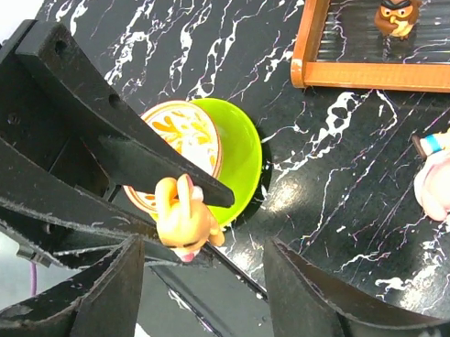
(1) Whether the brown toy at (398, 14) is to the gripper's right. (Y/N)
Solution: Y.
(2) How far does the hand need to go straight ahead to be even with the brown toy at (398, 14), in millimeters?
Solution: Approx. 205 mm.
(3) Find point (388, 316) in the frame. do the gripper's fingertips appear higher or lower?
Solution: Higher.
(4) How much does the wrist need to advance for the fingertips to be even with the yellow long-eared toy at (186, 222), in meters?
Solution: Approx. 0.006 m.
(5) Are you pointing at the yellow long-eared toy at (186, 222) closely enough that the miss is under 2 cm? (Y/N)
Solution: Y.
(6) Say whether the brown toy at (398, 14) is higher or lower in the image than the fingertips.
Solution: Higher.
